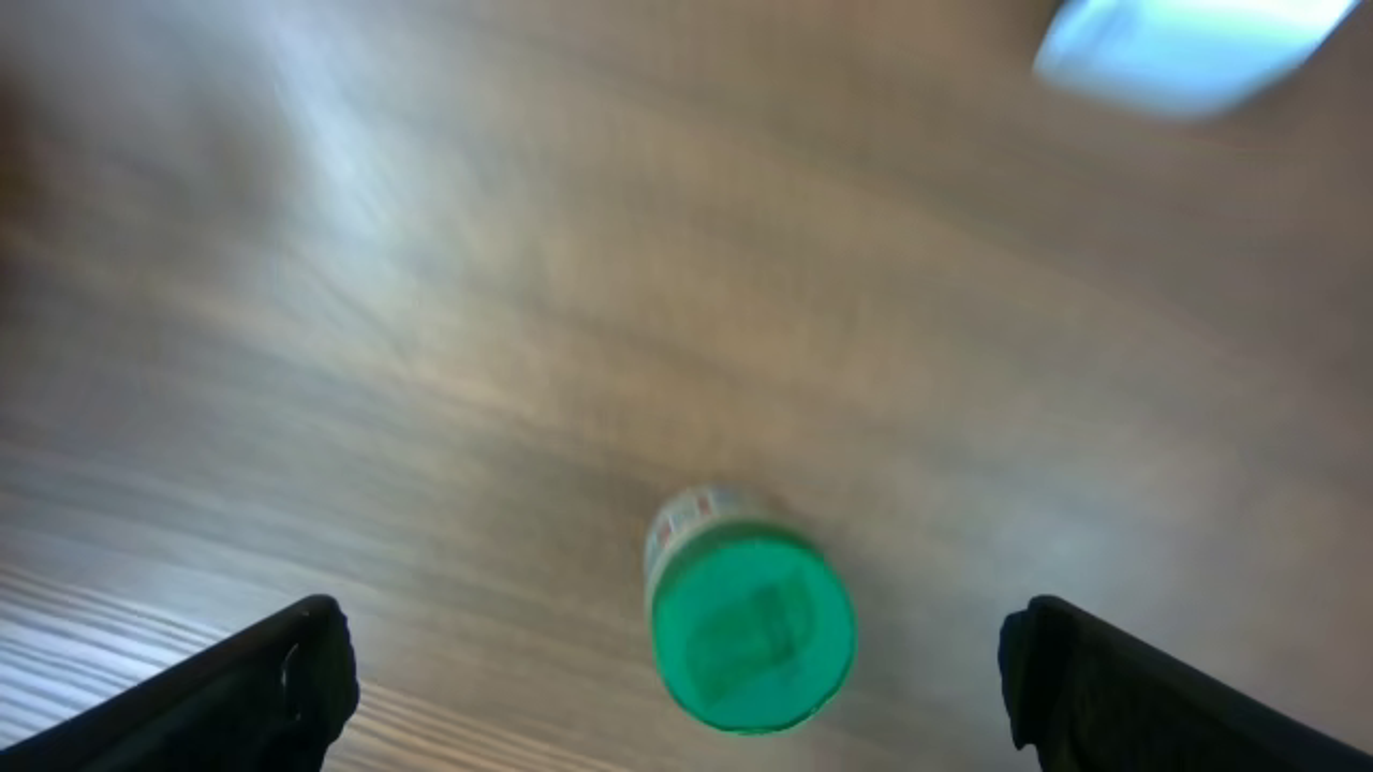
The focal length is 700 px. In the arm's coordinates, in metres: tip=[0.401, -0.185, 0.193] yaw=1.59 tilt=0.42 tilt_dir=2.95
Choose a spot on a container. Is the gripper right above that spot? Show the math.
Container: at (745, 597)
Spot straight below the gripper: (643, 440)
Gap right in the picture ≈ 0.030 m
Gap up in the picture ≈ -0.040 m
Picture right, in the arm's axes = (cos(yaw), sin(yaw)) = (cos(1.59), sin(1.59)) = (-0.019, 1.000)
Picture up, in the arm's axes = (-sin(yaw), cos(yaw)) = (-1.000, -0.019)
Move = gap right × picture right + gap up × picture up = 0.030 × (-0.019, 1.000) + (-0.040) × (-1.000, -0.019) = (0.039, 0.031) m
Goal = tip + move = (0.401, -0.185) + (0.039, 0.031) = (0.440, -0.154) m
Length of the move = √(0.039² + 0.031²) = 0.050 m
Lined up (within 0.02 m)? 0.050 ≥ 0.02, so no
